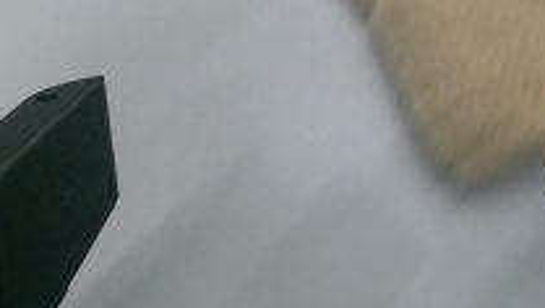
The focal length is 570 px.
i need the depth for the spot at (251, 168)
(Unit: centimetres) 13.6 cm.
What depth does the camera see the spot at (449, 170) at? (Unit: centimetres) Around 13.4 cm.
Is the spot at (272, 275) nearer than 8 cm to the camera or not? No.
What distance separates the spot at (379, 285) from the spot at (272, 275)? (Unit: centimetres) My estimate is 2.3 cm.
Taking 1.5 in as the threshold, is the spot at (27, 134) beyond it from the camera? Yes.
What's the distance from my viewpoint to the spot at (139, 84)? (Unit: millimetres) 145 mm, roughly.
